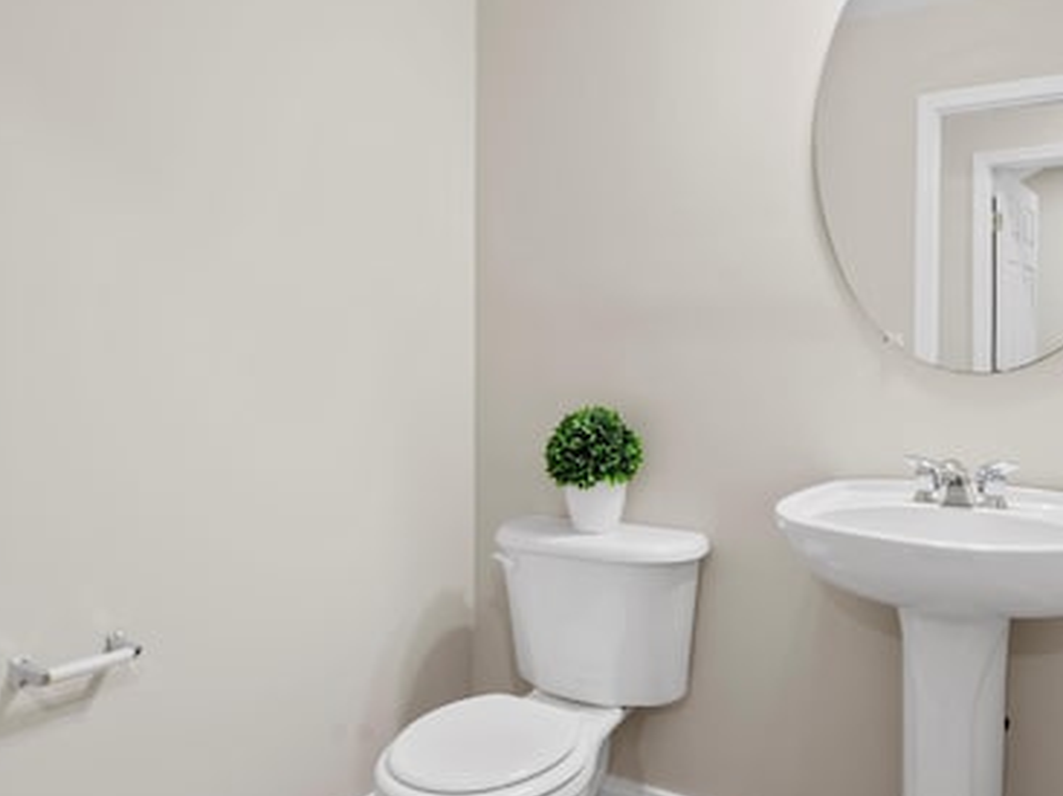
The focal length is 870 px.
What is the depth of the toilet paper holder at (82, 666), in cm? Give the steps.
Endpoints: (7, 682), (142, 646)
True span ≈ 22.3 cm
Span in the image = √((142 − 7)² + (682 − 646)²) = 140 px
Depth = focal length × true span / span in the image = 870 × 22.3 / 140 = 138.6 cm
